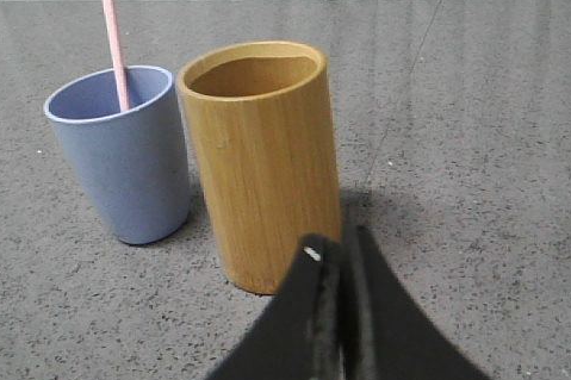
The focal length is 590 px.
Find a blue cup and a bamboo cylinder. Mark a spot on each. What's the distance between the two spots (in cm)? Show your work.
Blue cup: pixel (128, 156), depth ≈ 35.8 cm
Bamboo cylinder: pixel (256, 194), depth ≈ 32.2 cm
Gap in the image plane ≈ 8.4 cm
Depth gap = 35.8 − 32.2 = 3.6 cm
Total distance = √(gap in the image plane² + depth gap²) = √(8.4² + 3.6²) = 9.1 cm
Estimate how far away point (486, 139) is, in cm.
47.2
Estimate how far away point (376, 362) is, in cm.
7.1
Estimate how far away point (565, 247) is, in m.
0.36
